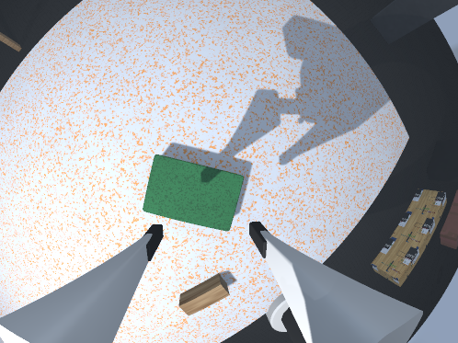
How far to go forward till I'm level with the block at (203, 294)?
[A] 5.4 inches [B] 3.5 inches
[B] 3.5 inches

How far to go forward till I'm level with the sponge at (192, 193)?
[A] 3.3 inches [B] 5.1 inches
[A] 3.3 inches

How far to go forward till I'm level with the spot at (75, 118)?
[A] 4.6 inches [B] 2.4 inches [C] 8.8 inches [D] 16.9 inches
[A] 4.6 inches

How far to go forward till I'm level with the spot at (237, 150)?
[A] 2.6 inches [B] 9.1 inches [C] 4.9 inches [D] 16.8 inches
[C] 4.9 inches

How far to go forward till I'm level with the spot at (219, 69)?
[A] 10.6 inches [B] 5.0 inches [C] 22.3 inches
[B] 5.0 inches

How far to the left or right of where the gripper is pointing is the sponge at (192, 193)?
0.6 inches to the left

